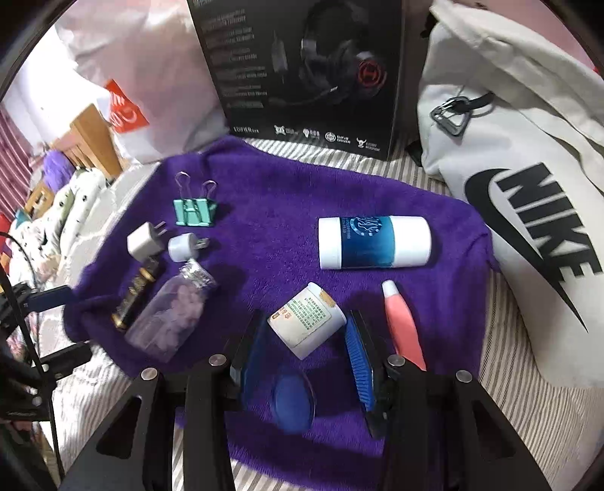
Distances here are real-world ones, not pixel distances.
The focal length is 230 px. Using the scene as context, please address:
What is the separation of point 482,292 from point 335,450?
0.137 meters

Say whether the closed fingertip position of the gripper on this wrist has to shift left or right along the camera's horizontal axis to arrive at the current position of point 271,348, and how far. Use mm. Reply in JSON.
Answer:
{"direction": "left", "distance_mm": 25}

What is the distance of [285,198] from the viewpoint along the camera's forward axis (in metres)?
0.200

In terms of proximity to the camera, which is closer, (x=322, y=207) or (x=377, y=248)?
(x=377, y=248)

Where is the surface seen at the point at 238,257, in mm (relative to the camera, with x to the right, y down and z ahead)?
(-56, 0, 184)

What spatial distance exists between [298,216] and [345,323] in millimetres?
109

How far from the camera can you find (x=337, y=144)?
235 millimetres

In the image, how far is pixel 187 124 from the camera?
23.6 cm

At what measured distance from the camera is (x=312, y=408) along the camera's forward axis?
9.9cm

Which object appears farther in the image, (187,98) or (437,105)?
(187,98)

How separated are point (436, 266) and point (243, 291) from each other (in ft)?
0.486

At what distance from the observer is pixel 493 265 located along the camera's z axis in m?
0.149

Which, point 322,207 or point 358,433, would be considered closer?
point 358,433

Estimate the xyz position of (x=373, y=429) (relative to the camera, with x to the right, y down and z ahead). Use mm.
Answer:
(39, 103, 107)

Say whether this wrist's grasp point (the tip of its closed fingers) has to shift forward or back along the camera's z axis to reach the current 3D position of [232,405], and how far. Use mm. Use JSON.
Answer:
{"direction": "back", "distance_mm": 66}

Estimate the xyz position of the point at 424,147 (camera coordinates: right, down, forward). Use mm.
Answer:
(117, -108, 191)

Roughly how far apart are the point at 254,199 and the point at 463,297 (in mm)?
190

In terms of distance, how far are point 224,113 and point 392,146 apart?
21.1 centimetres

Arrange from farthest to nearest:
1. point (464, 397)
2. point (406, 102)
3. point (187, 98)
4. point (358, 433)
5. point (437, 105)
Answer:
point (187, 98) > point (406, 102) > point (437, 105) > point (358, 433) > point (464, 397)

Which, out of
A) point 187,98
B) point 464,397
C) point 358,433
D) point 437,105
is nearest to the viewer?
point 464,397

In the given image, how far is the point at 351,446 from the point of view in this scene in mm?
109

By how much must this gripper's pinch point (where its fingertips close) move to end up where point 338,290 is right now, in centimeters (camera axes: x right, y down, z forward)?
(2.1, -1.3, 3.3)

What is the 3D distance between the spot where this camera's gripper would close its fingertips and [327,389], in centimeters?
4.9

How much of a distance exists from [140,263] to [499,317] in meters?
0.333

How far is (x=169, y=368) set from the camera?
0.144 meters

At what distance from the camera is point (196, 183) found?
8.57 inches

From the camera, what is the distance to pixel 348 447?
10.9cm
